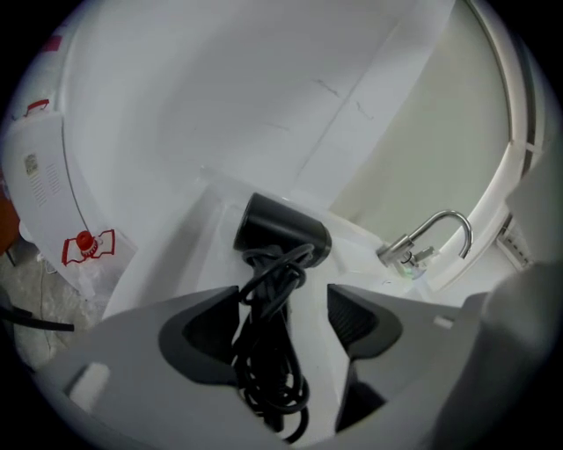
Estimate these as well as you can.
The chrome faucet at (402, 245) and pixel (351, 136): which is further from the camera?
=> I think the chrome faucet at (402, 245).
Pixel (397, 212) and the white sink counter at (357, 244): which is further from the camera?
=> I think pixel (397, 212).
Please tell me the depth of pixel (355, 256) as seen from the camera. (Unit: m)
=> The camera is 0.290m from pixel (355, 256).
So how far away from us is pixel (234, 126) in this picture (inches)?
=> Estimated at 7.3in.
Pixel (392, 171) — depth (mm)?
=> It's about 366mm away.
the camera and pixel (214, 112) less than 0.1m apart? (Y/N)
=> N
